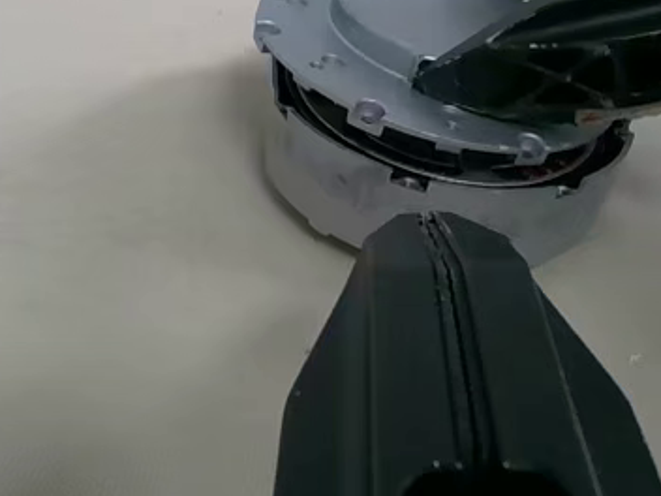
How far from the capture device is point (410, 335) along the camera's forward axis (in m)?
0.068

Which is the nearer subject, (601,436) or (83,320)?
(601,436)

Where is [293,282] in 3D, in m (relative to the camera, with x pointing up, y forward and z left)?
(-0.007, 0.161, 0.008)

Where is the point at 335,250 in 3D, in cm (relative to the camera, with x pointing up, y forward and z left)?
(-0.1, 17.0, -0.1)

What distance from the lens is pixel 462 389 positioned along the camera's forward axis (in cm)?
6.3

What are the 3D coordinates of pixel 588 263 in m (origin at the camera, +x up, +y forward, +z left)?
(-0.004, 0.179, -0.064)

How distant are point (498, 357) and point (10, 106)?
0.167 meters

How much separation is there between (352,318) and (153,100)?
14.5 centimetres

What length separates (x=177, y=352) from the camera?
0.144m

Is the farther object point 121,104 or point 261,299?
point 121,104

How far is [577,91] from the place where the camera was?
0.137 m

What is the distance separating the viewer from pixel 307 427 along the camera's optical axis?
66 mm

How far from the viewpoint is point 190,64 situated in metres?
0.217

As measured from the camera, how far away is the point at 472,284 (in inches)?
2.89

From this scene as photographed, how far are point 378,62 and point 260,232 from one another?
4.7 centimetres

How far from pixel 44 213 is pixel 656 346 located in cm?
14.0

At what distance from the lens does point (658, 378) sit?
157mm

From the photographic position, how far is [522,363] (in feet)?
0.213

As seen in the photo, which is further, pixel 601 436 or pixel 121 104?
pixel 121 104

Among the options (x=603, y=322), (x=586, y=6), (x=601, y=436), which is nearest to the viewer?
(x=601, y=436)

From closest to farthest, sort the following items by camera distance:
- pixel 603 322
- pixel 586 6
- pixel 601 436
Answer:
pixel 601 436
pixel 586 6
pixel 603 322
